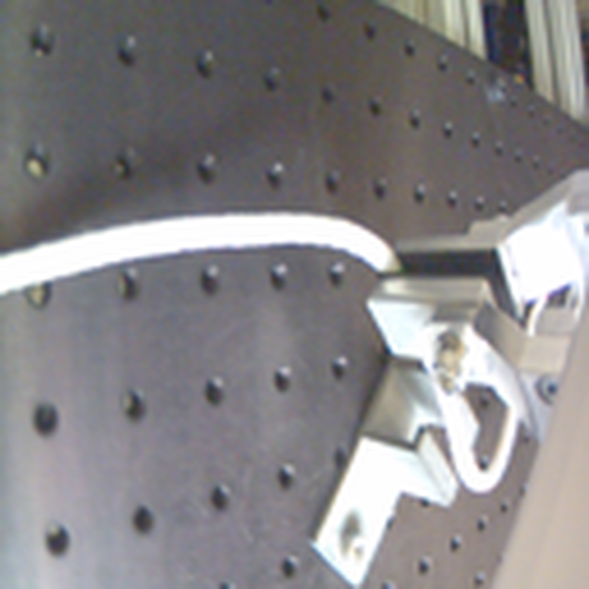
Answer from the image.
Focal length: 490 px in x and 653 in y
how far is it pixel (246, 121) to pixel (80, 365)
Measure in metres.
0.074 m
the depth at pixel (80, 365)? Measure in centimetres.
11.6 cm
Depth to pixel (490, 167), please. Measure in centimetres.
23.5 cm
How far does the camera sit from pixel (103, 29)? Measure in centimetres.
12.0 cm
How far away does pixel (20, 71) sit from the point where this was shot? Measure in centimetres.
10.7 cm
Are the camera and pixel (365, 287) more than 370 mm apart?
no
